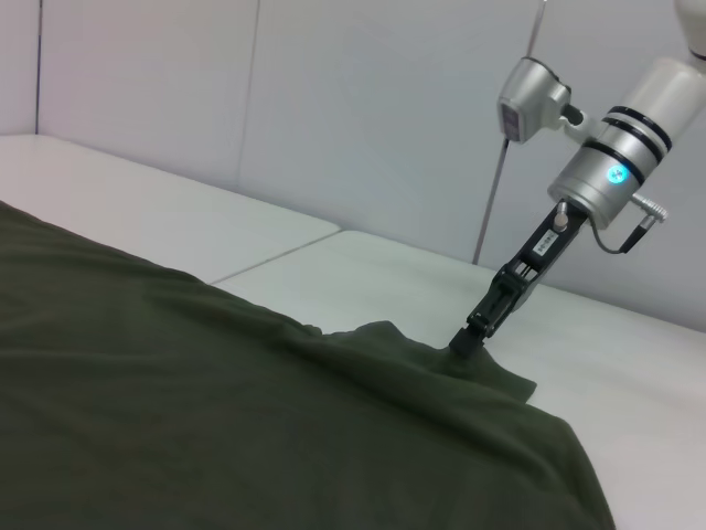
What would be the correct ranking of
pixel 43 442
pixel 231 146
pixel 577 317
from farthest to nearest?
pixel 231 146, pixel 577 317, pixel 43 442

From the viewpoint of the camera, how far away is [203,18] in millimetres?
894

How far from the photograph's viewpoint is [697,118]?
0.697 metres

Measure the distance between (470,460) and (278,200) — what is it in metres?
0.579

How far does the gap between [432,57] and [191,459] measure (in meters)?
0.568

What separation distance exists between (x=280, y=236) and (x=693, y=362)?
46.2cm

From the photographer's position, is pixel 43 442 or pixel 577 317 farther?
pixel 577 317

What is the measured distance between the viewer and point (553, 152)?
76.5 centimetres

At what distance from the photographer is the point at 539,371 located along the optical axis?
581mm

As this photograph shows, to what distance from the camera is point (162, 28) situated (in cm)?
92.6

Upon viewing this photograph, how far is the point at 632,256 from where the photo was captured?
76.3cm

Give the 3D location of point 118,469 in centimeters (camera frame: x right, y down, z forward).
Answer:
(-12.5, 11.1, 37.3)

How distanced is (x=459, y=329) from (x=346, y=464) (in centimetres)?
25.9

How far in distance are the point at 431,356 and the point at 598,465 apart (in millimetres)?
155

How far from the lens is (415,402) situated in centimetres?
47.8

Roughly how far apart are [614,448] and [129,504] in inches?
12.96

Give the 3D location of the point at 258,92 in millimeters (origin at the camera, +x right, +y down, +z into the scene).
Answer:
(-115, -235, 897)

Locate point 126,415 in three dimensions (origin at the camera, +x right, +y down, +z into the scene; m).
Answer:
(-0.136, 0.092, 0.421)

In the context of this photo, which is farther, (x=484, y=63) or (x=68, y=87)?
(x=68, y=87)

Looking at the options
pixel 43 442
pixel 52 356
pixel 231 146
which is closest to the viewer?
pixel 43 442

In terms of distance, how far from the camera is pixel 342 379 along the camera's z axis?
50.1cm

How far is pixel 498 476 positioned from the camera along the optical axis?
42.0 cm
